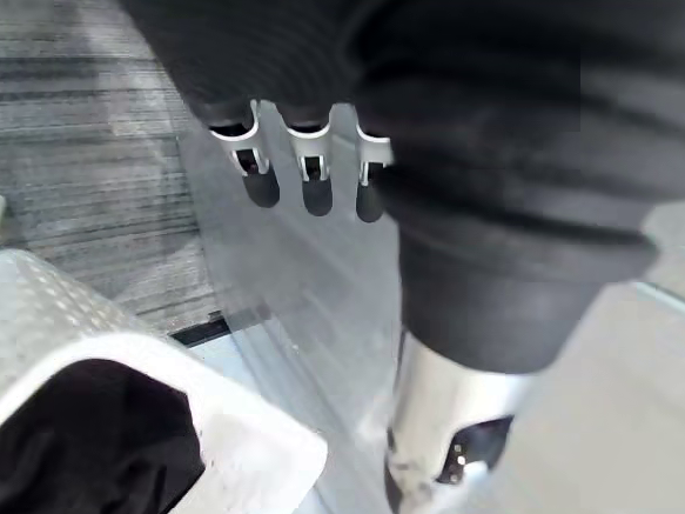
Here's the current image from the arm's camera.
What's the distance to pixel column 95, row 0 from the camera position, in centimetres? 46.6cm.
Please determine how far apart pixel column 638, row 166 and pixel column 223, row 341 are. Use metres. 0.744m.
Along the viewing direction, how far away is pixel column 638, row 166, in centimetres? 3.8cm.
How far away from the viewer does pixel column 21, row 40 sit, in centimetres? 44.8cm.
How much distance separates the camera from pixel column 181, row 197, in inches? 24.1in.
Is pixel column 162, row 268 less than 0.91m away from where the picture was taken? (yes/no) Yes.
